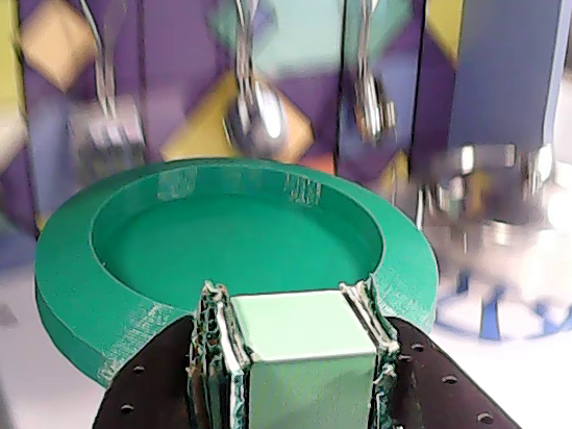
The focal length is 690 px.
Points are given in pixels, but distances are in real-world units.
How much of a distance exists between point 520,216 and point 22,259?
0.253 metres

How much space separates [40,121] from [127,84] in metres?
0.047

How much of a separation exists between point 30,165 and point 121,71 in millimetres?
63

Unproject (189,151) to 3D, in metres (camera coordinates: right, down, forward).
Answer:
(-0.053, -0.034, 0.373)

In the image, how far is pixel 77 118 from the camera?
0.328 meters

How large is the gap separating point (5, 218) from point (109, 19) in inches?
4.27

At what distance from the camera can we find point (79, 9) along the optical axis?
31.1 cm

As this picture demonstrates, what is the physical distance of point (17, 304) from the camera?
323 millimetres

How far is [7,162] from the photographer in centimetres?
31.7

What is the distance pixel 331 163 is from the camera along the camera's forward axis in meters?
0.433

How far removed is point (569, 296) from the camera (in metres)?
0.320

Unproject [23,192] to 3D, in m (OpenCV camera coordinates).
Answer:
(-0.127, -0.011, 0.328)

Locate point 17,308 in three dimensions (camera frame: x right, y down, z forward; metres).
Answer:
(-0.127, 0.045, 0.320)

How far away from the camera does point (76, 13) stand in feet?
1.021

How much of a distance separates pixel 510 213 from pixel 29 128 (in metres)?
0.240

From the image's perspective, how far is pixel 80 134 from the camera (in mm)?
332

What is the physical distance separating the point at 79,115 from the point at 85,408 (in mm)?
142

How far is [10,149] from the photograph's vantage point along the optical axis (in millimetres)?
315
